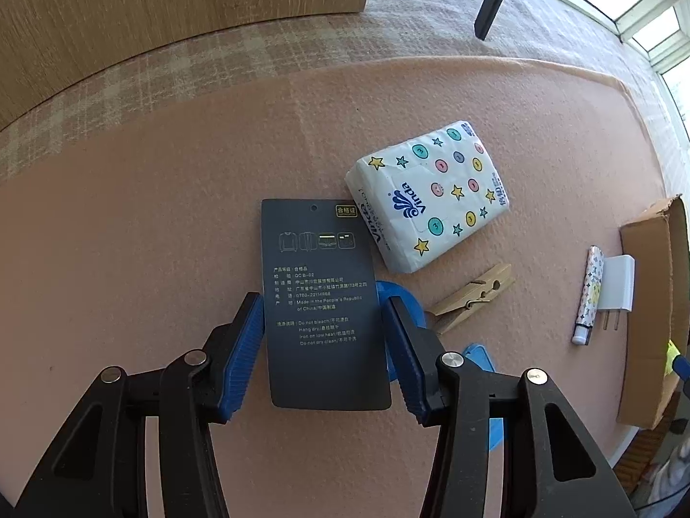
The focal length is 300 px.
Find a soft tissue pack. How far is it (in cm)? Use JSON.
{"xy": [429, 195], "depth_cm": 12.6}
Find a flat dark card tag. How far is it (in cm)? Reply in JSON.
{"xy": [323, 304], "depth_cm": 12.1}
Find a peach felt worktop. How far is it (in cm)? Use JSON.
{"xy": [129, 255], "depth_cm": 12.6}
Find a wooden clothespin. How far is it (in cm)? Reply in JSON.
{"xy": [473, 299], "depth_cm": 14.0}
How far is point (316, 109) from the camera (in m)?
0.157
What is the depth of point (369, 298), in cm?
12.4
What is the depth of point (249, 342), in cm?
9.3
